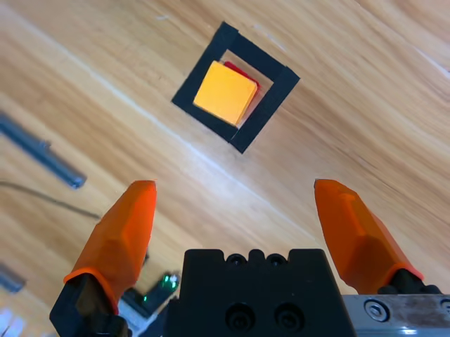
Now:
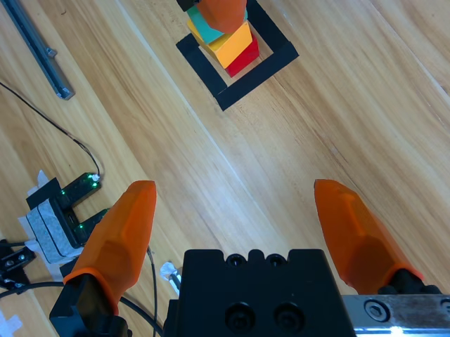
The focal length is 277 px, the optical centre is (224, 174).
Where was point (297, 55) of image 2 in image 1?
[298, 78]
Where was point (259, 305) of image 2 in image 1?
on the gripper
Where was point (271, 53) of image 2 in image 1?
[271, 83]
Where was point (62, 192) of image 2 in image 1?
hidden
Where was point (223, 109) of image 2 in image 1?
[241, 152]
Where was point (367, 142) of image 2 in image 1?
[389, 144]
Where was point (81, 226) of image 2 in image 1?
[145, 298]
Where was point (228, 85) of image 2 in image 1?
[238, 127]
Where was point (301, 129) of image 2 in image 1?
[323, 150]
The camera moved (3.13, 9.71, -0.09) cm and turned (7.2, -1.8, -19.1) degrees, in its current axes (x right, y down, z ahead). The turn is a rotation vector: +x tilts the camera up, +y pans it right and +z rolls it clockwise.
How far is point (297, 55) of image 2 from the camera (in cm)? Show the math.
Same point in image 1: (298, 78)
Lens distortion: small
Without the rotation = (298, 78) rotated by (-7.2, 1.8, 19.1) degrees = (326, 144)
Parallax in y = 144 - 55 = 89 px
Pixels from centre = 144 - 174 = -30 px
Depth = (focal length * move down - pixels from centre * move ahead) / parallax = (277 * 9.71 - (-30) * (-0.09)) / 89 = (2689.67 - 2.7) / 89 = 2686.97 / 89 = 30.2 cm
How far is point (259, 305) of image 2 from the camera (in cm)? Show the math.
Same point in image 1: it moves with the camera, so can't triangulate
Depth ~ 6.6 cm
